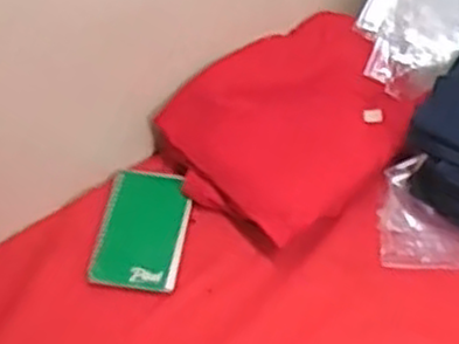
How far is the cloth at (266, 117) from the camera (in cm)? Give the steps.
Endpoints: (183, 173), (370, 42)
Physical span ≈ 24.0 cm
Span in pixels = √((370 - 183)² + (173 - 42)²) = 228 px
Focal length ≈ 840 px
Distance from the camera = focal length × physical span / span in pixels = 840 × 24.0 / 228 = 88.4 cm
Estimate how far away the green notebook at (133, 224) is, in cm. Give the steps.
Endpoints: (153, 172), (129, 290)
Physical span ≈ 11.9 cm
Span in pixels = √((153 - 129)² + (290 - 172)²) = 120 px
Distance from the camera = focal length × physical span / span in pixels = 840 × 11.9 / 120 = 83.3 cm
